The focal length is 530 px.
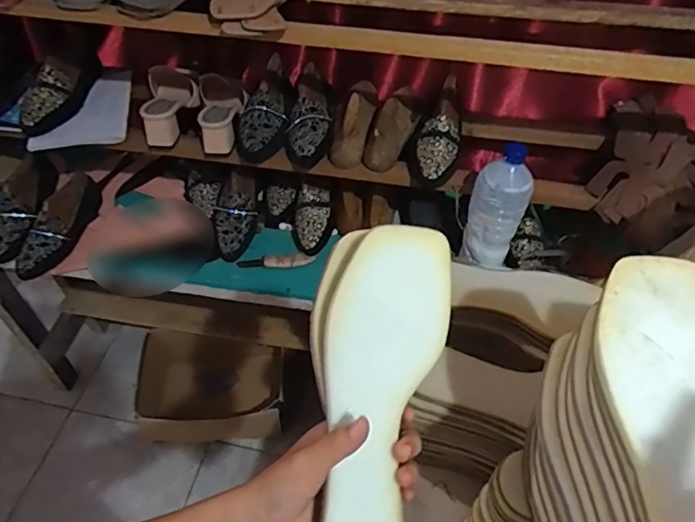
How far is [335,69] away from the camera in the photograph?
1.07 meters

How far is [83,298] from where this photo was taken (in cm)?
138.4

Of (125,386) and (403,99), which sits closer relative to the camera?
(403,99)

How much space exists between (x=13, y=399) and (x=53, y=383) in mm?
113

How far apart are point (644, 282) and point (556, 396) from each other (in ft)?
0.32

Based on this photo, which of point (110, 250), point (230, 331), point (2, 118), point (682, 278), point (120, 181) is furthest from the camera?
point (230, 331)

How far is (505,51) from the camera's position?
2.357ft

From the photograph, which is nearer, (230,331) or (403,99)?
(403,99)

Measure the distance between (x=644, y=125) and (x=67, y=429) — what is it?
150.1 centimetres

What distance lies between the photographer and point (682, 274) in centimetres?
35.7

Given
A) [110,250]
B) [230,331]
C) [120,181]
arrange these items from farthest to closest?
[230,331] > [120,181] > [110,250]

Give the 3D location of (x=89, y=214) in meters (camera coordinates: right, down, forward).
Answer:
(-0.525, -0.094, 1.090)

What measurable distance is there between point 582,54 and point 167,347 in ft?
3.87

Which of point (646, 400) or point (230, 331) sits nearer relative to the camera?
point (646, 400)

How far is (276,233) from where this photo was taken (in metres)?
1.09

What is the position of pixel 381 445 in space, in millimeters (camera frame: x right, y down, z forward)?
(22, 120, 348)

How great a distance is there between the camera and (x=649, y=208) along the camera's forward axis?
0.84m

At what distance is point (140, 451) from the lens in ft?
4.51

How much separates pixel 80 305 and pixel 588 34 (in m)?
1.31

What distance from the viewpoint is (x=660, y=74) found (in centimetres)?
68.0

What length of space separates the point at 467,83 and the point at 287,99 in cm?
34.6

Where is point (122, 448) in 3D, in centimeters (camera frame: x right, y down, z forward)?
(-57.8, 48.3, 137.5)

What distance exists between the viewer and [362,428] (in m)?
0.32
